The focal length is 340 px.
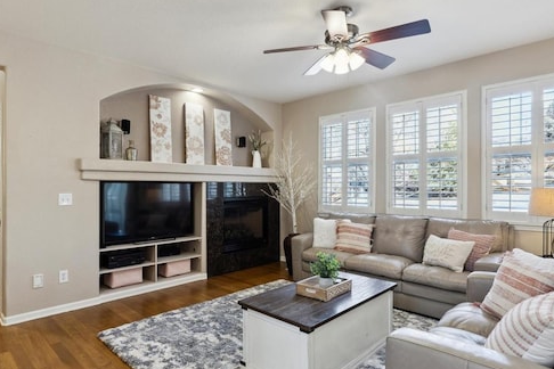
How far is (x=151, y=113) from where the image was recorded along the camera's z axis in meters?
4.52

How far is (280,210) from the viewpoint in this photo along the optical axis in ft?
19.9

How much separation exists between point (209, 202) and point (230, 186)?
1.54 ft

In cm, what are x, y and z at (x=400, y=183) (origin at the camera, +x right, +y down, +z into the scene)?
(165, 0, 477)

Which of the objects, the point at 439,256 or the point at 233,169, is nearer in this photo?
the point at 439,256

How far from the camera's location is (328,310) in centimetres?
227

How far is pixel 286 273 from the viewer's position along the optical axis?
5.07m

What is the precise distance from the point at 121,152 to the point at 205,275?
6.63 ft

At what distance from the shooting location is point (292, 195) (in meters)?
5.53

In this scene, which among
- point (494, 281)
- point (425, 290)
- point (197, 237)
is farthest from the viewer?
point (197, 237)

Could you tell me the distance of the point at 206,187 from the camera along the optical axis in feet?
15.8

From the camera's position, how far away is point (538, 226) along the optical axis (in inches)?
148

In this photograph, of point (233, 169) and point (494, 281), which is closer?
point (494, 281)

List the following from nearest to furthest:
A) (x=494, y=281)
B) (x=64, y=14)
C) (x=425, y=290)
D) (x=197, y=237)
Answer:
(x=494, y=281)
(x=64, y=14)
(x=425, y=290)
(x=197, y=237)

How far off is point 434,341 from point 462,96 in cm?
366

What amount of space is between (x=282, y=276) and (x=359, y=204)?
5.10 feet

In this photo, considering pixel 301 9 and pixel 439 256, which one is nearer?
pixel 301 9

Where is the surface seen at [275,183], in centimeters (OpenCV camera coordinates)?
(-5, 0, 592)

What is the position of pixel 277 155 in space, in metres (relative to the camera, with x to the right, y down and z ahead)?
(-0.01, -0.51, 6.12)

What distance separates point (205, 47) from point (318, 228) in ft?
8.70

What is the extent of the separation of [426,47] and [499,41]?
70 cm

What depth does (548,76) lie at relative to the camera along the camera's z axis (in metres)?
3.77

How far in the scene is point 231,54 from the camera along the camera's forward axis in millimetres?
3843
